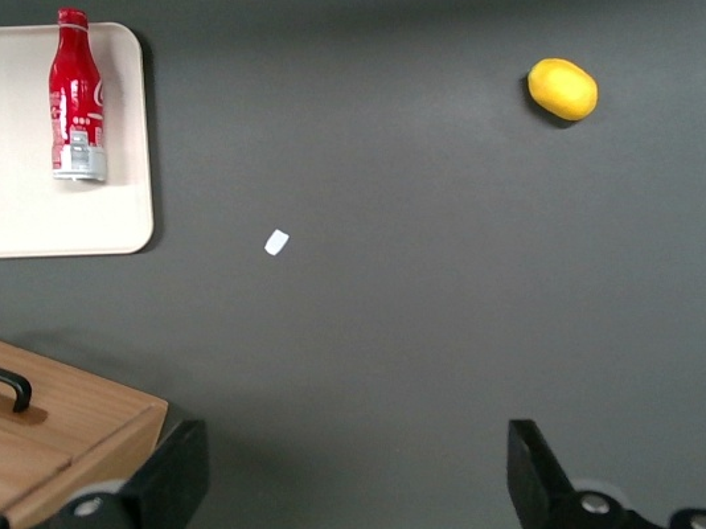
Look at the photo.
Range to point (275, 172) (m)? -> around 0.611 m
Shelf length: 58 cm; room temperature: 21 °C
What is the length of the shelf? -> 58 cm
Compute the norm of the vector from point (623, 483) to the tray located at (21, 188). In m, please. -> around 0.814 m
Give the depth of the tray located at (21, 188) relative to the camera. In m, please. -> around 0.631 m
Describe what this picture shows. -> A robot gripper is over a grey surface that holds a pale tray with a red bottle on it, a yellow fruit, a small white piece and a wooden box with a black handle.
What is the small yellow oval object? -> A lemon
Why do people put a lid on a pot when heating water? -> A lid keeps the heat in, so the water boils sooner.
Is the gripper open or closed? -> The gripper is open.
